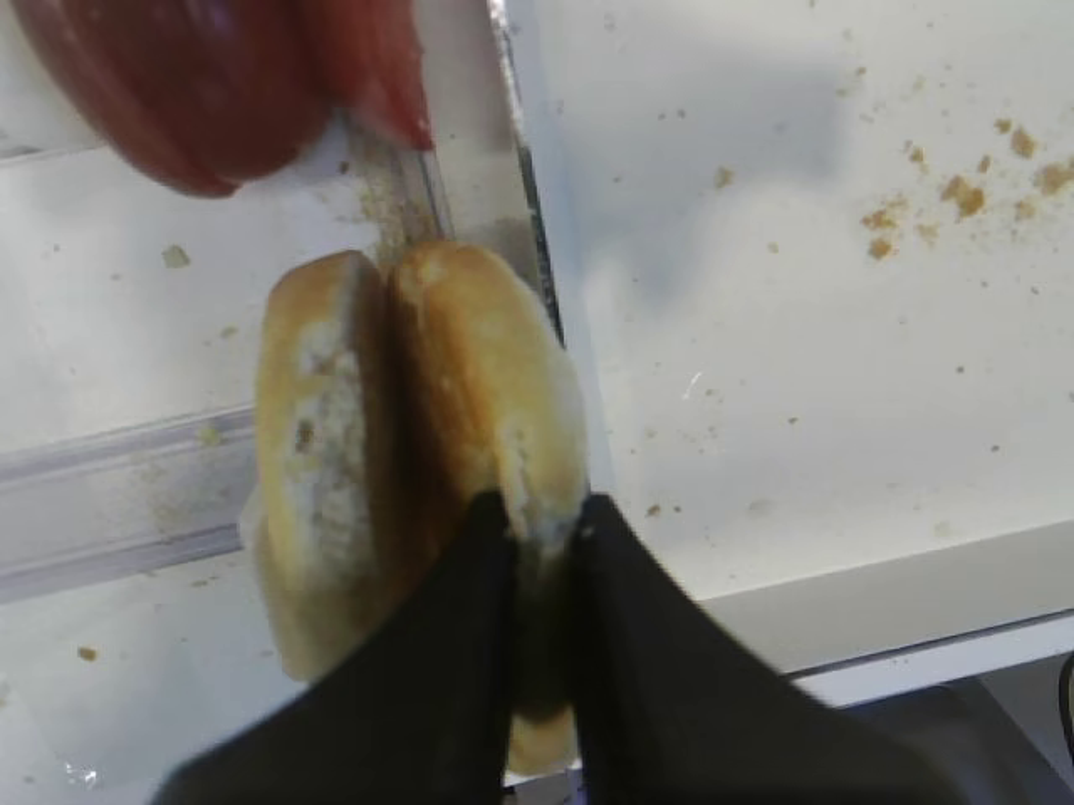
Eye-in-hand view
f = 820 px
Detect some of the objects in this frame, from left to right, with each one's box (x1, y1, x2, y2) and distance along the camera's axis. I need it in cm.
1. white plastic tray: [0, 0, 539, 805]; 21.6 cm
2. red sausage: [15, 0, 329, 196]; 13.0 cm
3. red sausage: [297, 0, 433, 149]; 12.5 cm
4. white plastic tray: [505, 0, 1074, 669]; 20.0 cm

